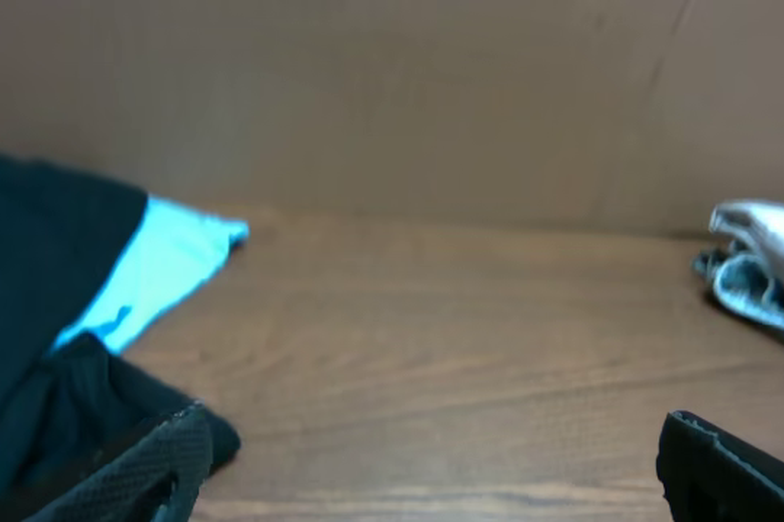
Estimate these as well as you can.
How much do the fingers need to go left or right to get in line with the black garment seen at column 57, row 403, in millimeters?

233 to the left

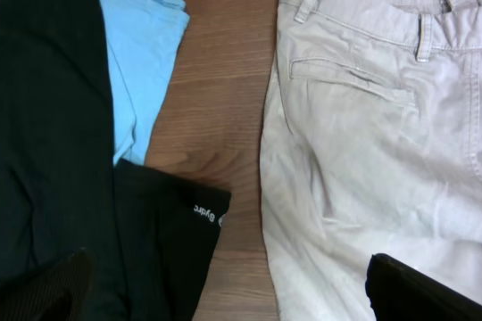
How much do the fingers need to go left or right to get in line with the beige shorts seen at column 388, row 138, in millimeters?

165 to the right

